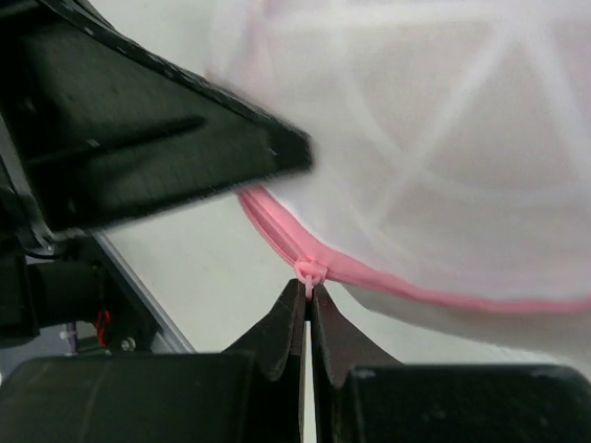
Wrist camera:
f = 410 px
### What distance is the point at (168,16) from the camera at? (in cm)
37.2 cm

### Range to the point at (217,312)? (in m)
0.336 m

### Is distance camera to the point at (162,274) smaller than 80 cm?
Yes

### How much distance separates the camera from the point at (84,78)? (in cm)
11.9 cm

